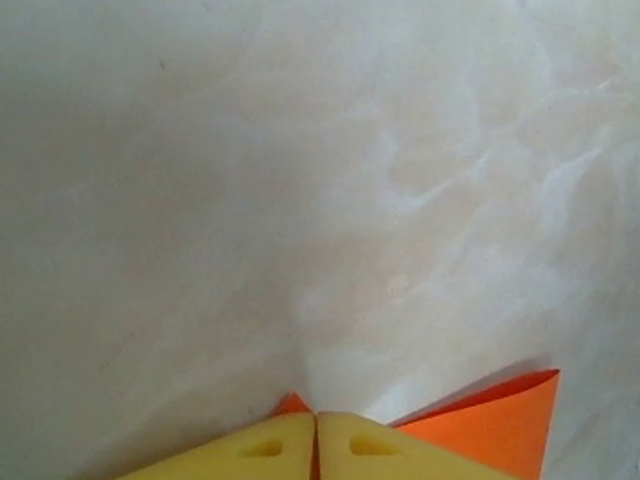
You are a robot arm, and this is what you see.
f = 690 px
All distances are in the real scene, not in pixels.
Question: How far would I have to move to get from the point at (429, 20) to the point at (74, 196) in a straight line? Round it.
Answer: roughly 2 inches

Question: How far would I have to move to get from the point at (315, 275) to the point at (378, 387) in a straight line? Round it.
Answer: roughly 1 inch

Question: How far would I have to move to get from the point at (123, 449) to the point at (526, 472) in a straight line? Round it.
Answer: roughly 4 inches

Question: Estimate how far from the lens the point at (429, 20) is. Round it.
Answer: roughly 4 inches

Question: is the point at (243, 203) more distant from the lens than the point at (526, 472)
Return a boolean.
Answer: false

